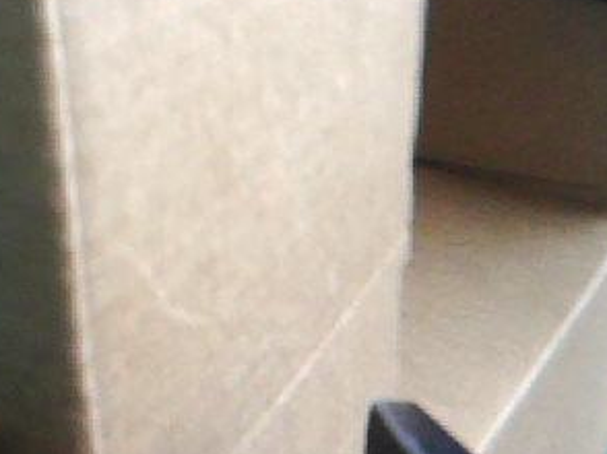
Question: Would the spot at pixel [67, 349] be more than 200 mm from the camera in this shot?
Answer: No

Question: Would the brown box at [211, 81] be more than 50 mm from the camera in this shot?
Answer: Yes

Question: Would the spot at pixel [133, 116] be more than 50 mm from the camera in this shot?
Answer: Yes

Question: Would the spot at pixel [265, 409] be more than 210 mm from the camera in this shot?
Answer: No

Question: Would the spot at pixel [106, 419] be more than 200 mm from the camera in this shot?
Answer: No

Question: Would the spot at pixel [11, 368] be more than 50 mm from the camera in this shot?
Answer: Yes

